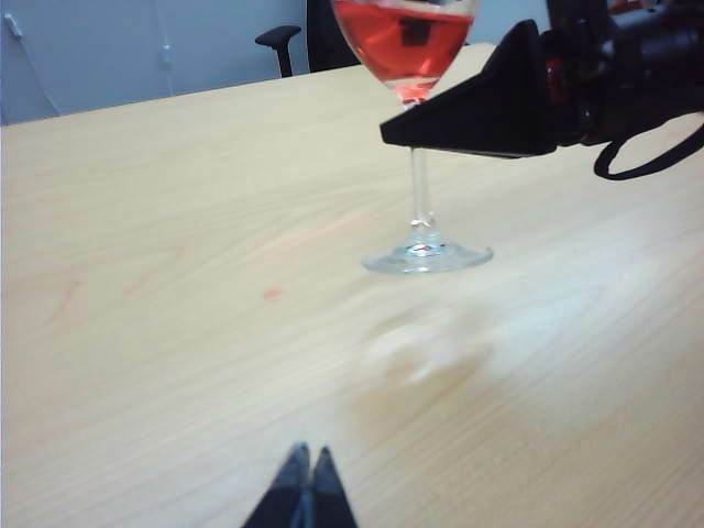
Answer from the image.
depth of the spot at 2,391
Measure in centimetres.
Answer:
26.8 centimetres
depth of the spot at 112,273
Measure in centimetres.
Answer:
35.2 centimetres
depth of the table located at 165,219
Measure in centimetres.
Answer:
41.1 centimetres
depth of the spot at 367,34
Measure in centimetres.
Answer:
23.7 centimetres
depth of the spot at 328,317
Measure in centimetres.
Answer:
31.5 centimetres
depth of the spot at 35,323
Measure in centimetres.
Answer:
31.0 centimetres
